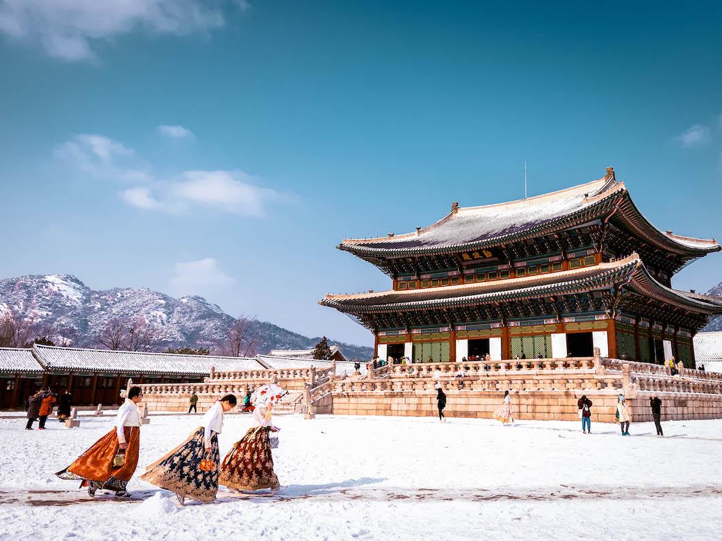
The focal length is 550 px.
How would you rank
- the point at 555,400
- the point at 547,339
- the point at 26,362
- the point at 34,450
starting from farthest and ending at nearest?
the point at 26,362 > the point at 547,339 > the point at 555,400 > the point at 34,450

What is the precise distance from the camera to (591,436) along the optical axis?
698 inches

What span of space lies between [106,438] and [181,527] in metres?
2.42

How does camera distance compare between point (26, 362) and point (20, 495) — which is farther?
point (26, 362)

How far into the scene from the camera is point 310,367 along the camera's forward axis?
3271 centimetres

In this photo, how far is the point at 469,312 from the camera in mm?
36327

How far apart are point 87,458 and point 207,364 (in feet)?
141

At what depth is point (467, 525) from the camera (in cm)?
682

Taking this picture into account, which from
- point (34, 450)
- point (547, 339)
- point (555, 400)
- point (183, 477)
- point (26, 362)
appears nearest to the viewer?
point (183, 477)

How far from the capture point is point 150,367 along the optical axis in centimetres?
4505

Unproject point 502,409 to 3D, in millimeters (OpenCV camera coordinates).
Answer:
(5545, 5452, 21712)

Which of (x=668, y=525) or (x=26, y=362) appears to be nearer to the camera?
(x=668, y=525)

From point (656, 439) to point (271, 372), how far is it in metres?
23.4

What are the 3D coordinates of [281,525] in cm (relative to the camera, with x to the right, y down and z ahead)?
(-95, 307, 668)

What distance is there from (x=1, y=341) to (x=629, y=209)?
70560mm

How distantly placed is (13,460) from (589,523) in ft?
37.8

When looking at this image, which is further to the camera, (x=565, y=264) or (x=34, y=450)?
(x=565, y=264)

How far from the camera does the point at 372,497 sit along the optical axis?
8.40 meters

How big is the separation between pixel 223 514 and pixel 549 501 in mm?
4695

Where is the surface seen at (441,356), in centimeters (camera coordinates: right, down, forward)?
(549, 584, 3778)

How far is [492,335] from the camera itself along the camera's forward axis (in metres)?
35.8

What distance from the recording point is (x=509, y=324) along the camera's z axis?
35279mm

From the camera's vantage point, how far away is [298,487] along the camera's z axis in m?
9.27
